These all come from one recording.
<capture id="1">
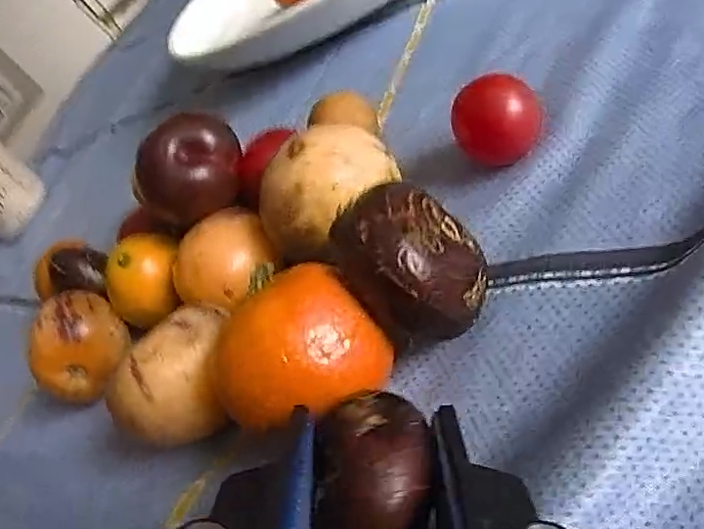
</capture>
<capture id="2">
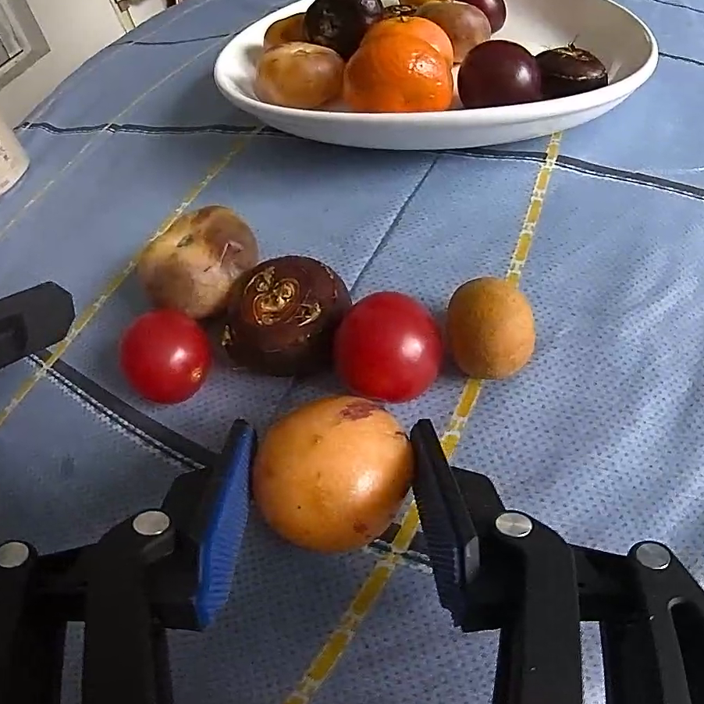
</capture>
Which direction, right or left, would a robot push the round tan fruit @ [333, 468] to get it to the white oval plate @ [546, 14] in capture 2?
right
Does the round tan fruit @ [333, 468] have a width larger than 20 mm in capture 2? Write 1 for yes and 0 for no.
1
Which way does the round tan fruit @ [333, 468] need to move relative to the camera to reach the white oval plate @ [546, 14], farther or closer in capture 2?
farther
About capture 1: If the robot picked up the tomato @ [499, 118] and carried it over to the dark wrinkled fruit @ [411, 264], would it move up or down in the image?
down
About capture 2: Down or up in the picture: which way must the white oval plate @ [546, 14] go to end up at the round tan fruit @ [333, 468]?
down
